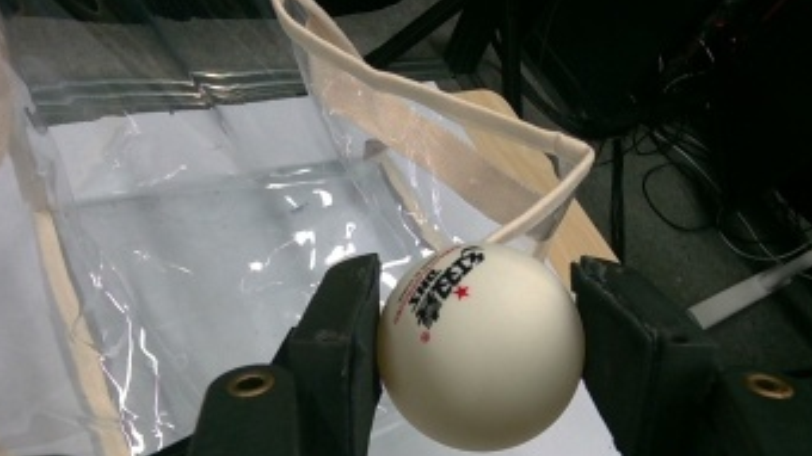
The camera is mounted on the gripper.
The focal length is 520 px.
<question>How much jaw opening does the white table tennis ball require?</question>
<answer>3.6cm</answer>
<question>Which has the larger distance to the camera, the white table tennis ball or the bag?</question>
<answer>the bag</answer>
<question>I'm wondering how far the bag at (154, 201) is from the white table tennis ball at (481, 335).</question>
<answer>34.0cm</answer>
